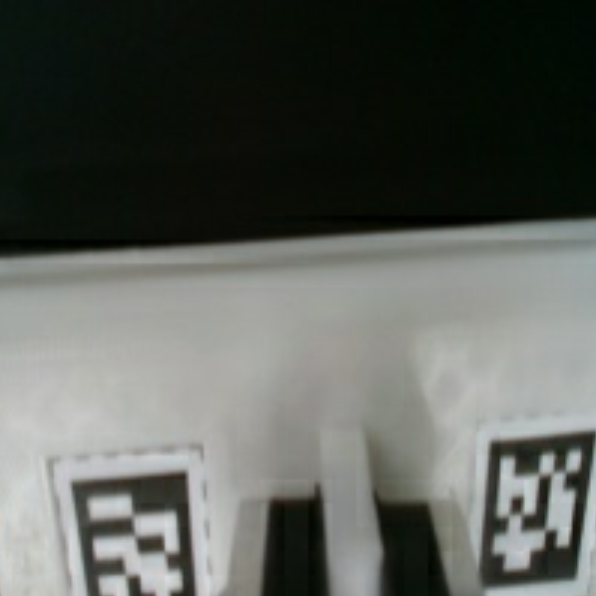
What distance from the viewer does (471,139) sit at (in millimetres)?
89

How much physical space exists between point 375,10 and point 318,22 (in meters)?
0.01

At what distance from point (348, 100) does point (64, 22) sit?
0.05m

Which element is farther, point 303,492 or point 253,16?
point 303,492

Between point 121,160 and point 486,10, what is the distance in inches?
2.66

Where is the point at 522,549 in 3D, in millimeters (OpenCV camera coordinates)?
(55, 35, 115)

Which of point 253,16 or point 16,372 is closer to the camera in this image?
point 253,16

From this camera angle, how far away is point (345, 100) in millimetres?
86

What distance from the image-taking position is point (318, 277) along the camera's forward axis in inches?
3.95

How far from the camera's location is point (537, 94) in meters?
0.09

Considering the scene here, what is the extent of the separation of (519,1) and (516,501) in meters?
0.07

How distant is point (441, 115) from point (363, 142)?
0.01m

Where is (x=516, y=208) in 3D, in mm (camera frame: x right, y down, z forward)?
(43, -10, 93)

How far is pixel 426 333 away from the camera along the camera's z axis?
0.338ft

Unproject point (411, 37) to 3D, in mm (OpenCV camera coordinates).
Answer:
(20, -26, 84)

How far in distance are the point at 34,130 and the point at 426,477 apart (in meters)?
0.09

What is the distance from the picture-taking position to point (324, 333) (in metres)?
0.10

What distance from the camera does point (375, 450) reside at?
0.11 meters

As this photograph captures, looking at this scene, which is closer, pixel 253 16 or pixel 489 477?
pixel 253 16

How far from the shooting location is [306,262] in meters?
0.10

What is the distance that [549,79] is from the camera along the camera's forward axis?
8.7cm
